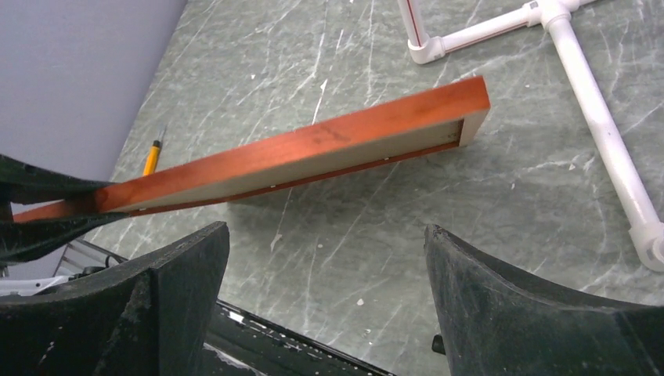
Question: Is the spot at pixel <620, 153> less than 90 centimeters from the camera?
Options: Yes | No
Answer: Yes

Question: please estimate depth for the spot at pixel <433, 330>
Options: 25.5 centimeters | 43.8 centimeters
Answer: 43.8 centimeters

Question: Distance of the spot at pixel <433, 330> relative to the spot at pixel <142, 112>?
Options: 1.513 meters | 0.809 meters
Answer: 0.809 meters

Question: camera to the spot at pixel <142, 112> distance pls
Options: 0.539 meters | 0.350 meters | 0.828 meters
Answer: 0.828 meters

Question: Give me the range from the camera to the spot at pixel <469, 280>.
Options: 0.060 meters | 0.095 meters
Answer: 0.095 meters

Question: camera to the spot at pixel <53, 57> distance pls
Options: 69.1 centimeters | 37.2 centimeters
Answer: 69.1 centimeters

